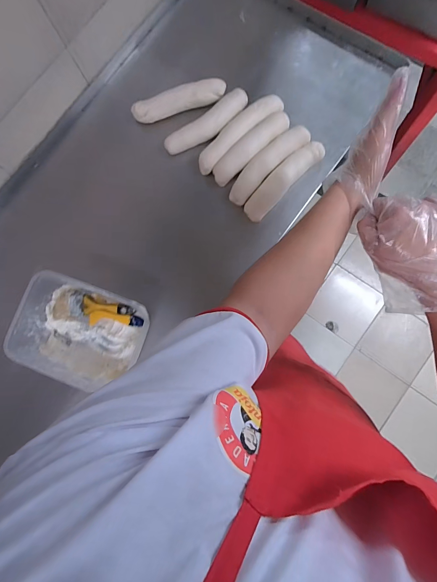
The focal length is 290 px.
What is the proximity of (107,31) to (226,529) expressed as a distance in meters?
0.982

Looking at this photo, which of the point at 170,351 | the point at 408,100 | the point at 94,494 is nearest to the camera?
the point at 94,494

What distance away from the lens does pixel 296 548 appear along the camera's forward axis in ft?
0.536

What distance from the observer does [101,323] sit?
0.659 m

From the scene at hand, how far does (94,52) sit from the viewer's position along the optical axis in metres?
0.701

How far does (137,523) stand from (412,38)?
140.4 cm

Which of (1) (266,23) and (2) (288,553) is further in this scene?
(1) (266,23)

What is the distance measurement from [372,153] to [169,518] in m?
0.417

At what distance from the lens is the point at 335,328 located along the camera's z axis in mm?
1427

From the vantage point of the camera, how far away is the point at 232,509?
0.166m

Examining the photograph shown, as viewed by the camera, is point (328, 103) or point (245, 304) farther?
point (328, 103)

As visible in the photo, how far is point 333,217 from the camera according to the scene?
1.221ft

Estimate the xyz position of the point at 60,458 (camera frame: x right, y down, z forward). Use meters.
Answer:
(-0.087, 0.093, 0.158)

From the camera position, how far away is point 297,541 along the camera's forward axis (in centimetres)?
16.7

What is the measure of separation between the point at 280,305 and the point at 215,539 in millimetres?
232

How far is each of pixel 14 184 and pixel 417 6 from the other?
1265 mm

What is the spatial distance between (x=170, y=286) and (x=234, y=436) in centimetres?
60.3

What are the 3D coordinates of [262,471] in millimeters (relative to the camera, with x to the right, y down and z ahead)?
(29, 119, 187)

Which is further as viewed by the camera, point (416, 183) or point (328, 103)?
point (416, 183)

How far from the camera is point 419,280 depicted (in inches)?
13.19

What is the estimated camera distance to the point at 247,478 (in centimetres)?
18.1

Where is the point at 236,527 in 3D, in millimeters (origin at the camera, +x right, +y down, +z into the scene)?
(10, 133, 161)

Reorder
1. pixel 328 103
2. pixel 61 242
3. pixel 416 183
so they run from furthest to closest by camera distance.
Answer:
pixel 416 183 > pixel 61 242 > pixel 328 103
